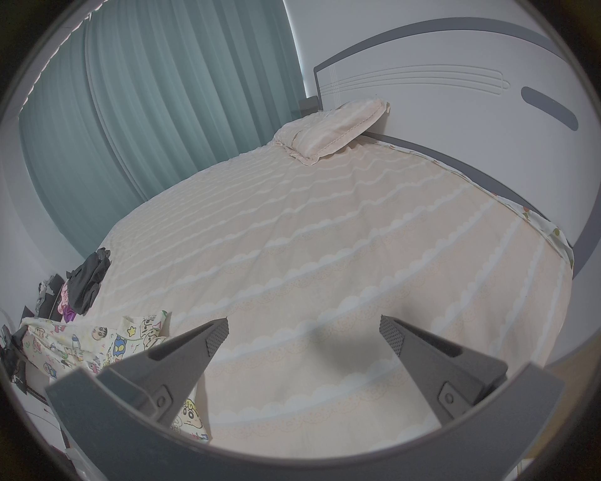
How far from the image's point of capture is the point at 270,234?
0.31 metres

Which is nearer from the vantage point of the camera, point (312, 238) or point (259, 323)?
point (259, 323)

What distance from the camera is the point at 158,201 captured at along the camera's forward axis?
2.667 ft

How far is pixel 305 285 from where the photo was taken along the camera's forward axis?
0.21 m

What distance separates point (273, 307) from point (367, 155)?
0.53 metres

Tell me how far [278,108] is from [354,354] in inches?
65.86

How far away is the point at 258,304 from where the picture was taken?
0.21 metres

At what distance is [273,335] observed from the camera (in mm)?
175

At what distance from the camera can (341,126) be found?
0.52m

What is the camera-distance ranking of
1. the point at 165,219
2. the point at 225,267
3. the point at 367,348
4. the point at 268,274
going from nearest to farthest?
the point at 367,348 < the point at 268,274 < the point at 225,267 < the point at 165,219

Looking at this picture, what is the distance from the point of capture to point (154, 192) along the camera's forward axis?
1.17m

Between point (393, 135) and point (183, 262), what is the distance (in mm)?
826

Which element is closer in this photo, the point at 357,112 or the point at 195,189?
the point at 357,112

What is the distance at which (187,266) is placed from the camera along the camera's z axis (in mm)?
298

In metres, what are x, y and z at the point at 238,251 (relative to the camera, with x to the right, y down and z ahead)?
(-0.115, 0.020, 0.293)

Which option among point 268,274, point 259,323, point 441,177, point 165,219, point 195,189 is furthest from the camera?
point 195,189

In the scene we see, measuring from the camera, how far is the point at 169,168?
1108 mm

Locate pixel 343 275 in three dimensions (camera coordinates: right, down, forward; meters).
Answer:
(0.058, 0.045, 0.211)

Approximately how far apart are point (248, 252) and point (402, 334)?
10.33 inches

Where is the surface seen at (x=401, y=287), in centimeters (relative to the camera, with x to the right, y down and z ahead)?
(12.6, 5.7, 17.7)

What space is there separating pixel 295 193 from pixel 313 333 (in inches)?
12.69

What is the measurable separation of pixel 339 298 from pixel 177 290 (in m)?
0.29

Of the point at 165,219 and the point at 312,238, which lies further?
the point at 165,219
